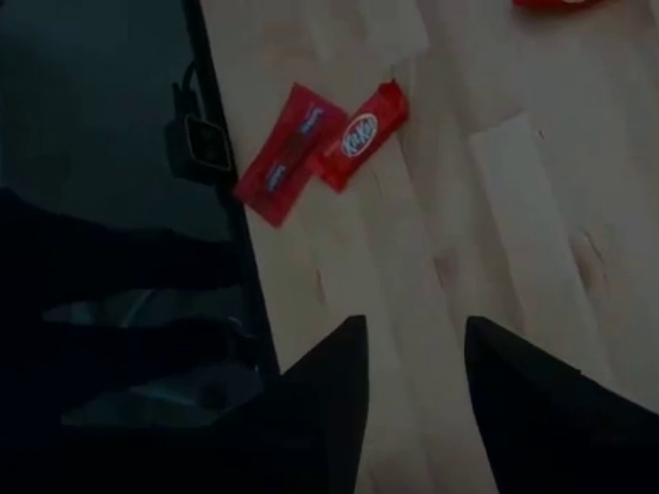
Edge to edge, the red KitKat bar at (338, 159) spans 31mm.
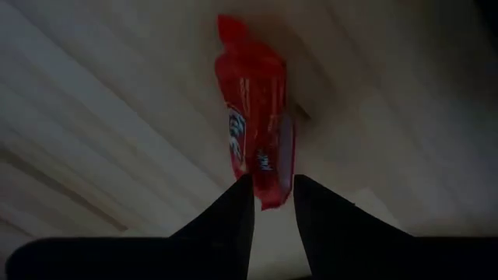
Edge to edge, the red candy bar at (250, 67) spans 22mm.
